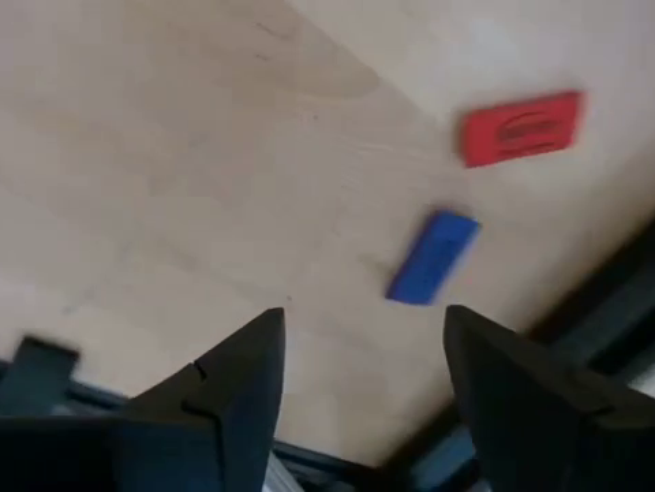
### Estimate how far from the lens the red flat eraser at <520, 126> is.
about 173 mm

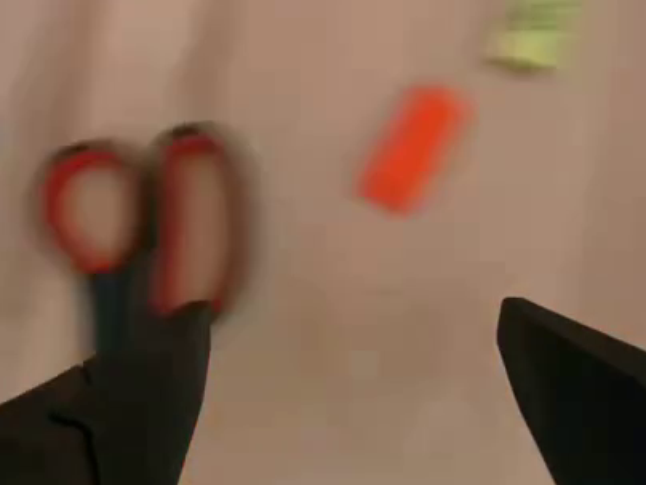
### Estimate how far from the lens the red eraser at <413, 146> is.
about 187 mm

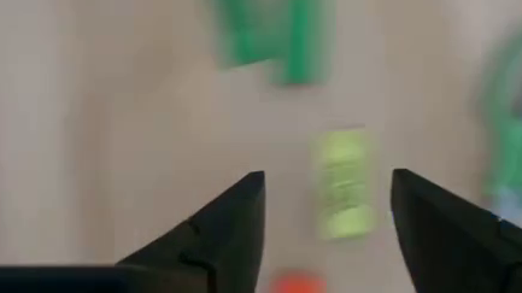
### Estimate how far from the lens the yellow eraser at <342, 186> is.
about 188 mm

